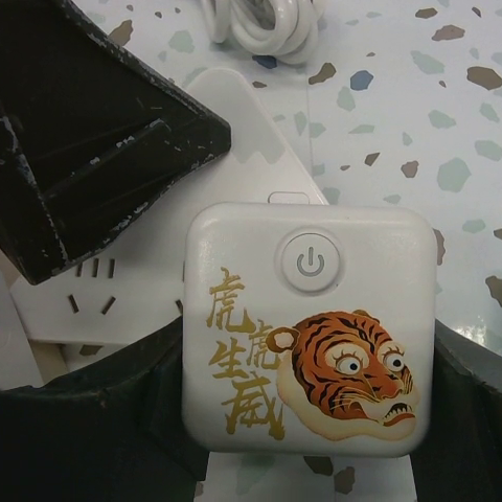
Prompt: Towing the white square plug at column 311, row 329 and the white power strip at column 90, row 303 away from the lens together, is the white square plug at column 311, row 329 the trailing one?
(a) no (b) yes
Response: (b)

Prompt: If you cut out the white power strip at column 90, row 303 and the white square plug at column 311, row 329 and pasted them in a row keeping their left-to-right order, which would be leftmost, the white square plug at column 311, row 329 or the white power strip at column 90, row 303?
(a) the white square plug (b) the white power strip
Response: (b)

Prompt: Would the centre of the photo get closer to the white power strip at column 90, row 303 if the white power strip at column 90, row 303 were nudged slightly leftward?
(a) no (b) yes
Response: (a)

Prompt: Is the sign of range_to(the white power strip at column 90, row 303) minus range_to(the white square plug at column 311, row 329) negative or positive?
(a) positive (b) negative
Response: (a)

